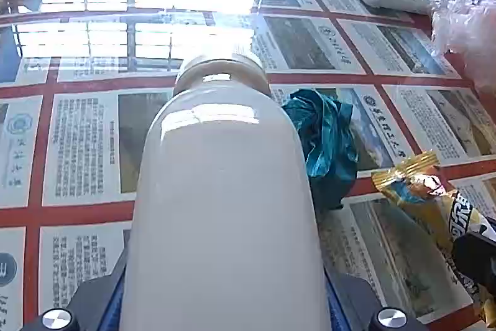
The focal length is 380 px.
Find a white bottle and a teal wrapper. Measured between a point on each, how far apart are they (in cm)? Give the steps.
White bottle: pixel (222, 233), depth ≈ 8.7 cm
Teal wrapper: pixel (324, 137), depth ≈ 15.6 cm
Difference across the image ≈ 4.9 cm
Depth difference = 15.6 − 8.7 = 6.9 cm
Straight-line distance = √(difference across the image² + depth difference²) = √(4.9² + 6.9²) = 8.5 cm
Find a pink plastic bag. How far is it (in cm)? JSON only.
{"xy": [486, 46], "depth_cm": 23.8}
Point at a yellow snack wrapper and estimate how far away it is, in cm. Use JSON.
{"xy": [420, 193], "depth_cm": 14.7}
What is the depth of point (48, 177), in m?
0.163
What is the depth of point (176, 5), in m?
0.270
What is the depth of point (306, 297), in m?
0.080
